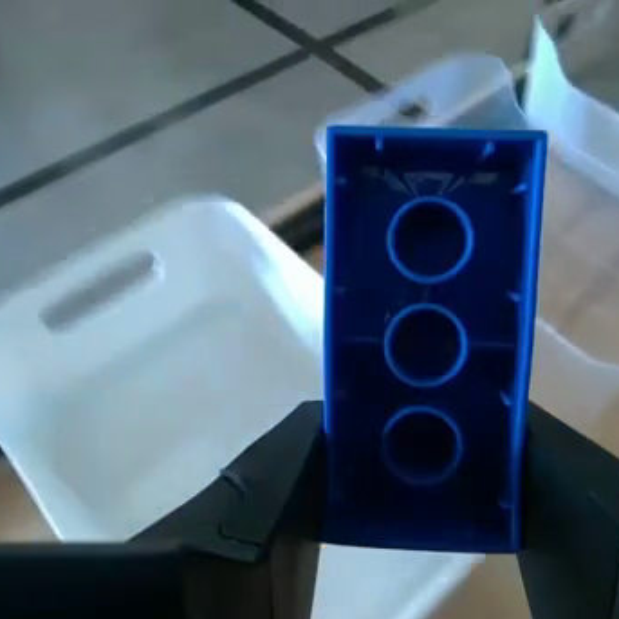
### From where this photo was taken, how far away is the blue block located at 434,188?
About 8.8 centimetres

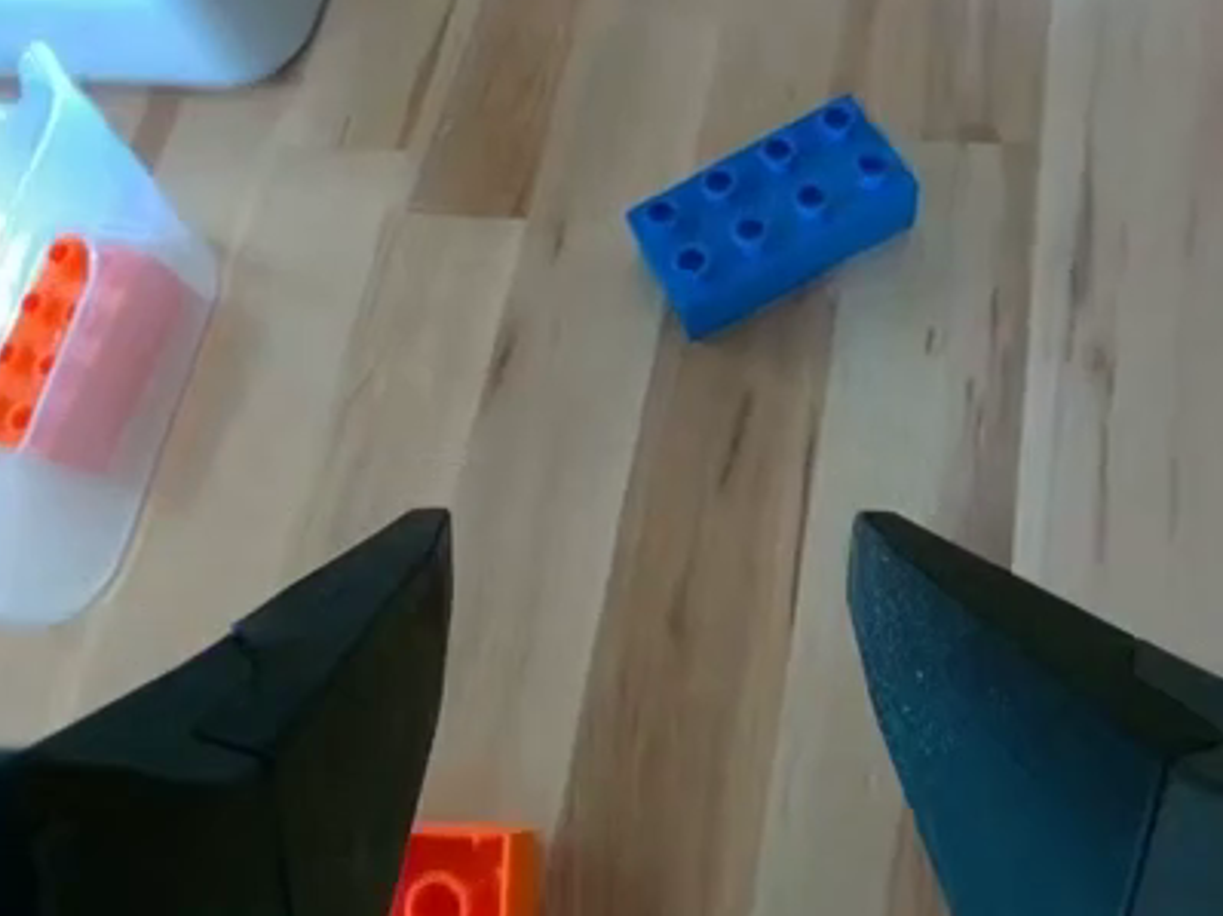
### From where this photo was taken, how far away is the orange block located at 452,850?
About 20.3 centimetres

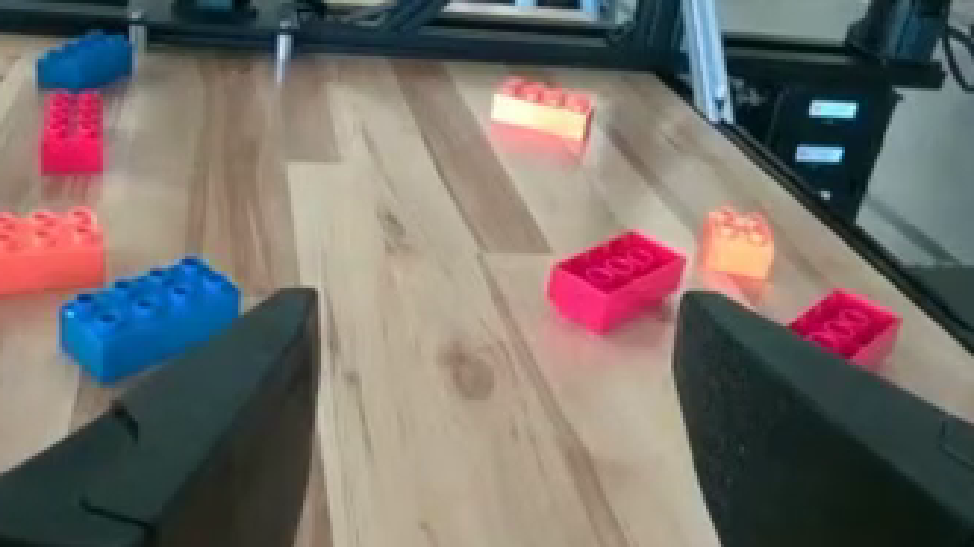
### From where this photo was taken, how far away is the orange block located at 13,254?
About 39.8 centimetres

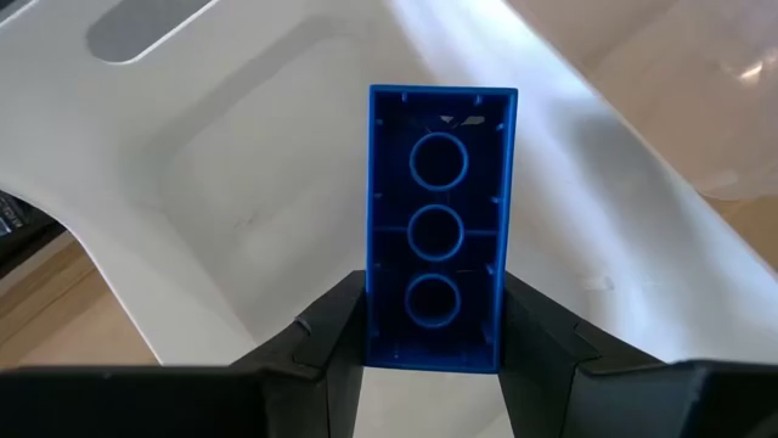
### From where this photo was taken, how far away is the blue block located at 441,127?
About 9.0 centimetres

